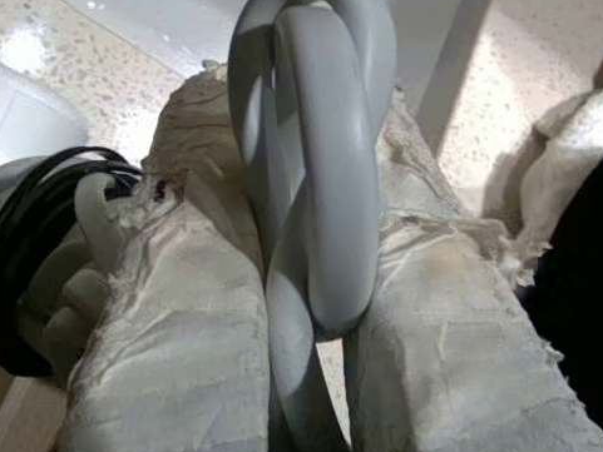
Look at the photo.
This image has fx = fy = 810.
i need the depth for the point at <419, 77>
~22.2 inches
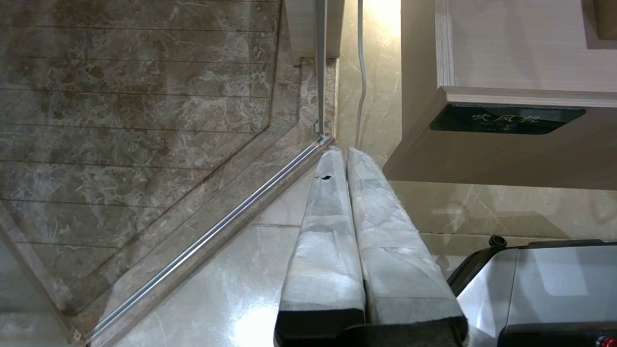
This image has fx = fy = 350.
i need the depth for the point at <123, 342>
~23.5 inches
